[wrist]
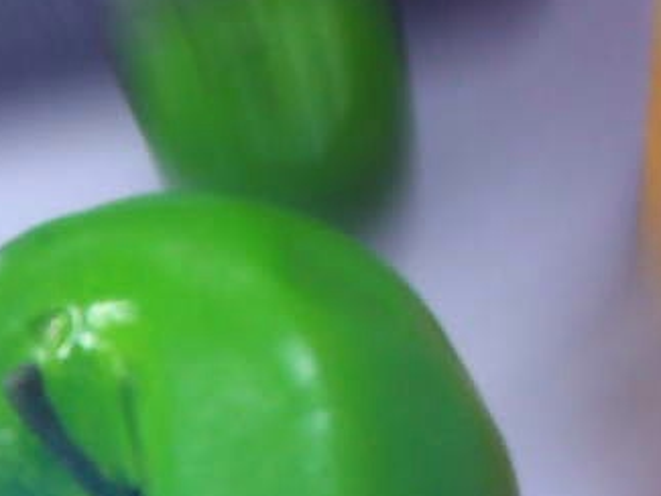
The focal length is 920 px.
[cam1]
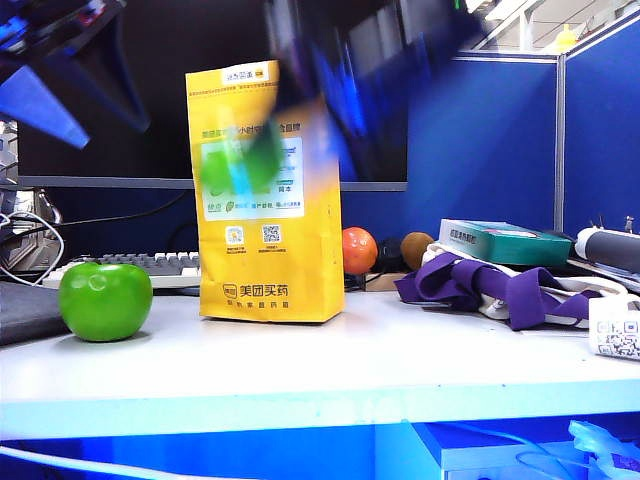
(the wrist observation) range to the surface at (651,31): 32.3 cm
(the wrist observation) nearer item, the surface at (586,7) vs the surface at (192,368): the surface at (192,368)
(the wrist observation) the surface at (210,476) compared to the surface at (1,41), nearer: the surface at (210,476)
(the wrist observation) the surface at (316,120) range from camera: 25.3 cm
